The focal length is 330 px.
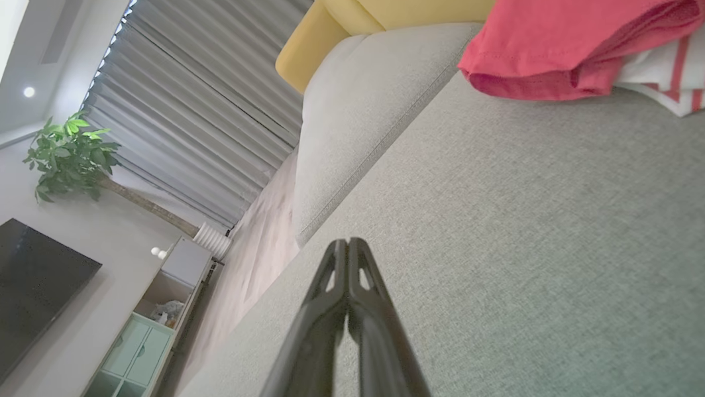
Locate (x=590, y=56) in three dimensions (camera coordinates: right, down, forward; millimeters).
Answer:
(119, -71, 168)

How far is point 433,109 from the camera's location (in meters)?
0.38

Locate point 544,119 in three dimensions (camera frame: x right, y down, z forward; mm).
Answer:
(125, -51, 219)

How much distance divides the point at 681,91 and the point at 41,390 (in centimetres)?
265.8

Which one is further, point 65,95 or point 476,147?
point 65,95

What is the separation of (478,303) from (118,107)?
4.07 meters

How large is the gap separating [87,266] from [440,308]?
9.723 ft

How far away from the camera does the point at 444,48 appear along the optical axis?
22.60 inches

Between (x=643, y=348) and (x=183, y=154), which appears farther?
(x=183, y=154)

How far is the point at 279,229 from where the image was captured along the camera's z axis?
212.1 cm

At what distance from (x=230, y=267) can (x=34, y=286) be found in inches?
49.87

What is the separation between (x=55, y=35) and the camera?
8.897 ft

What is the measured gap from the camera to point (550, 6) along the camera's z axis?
20.0 centimetres

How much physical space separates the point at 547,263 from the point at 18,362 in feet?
8.44

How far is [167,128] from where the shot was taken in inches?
134.31

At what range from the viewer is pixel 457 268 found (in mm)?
201

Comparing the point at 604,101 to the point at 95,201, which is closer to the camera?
the point at 604,101

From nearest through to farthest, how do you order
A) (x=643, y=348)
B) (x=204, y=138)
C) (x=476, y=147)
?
(x=643, y=348) < (x=476, y=147) < (x=204, y=138)

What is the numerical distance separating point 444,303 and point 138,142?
404.7 cm

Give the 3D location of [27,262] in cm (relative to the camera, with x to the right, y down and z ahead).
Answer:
(-218.3, 42.5, 203.9)

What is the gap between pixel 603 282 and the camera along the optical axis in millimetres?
139

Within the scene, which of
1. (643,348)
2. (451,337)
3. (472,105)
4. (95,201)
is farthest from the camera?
(95,201)

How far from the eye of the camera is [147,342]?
1.97 metres
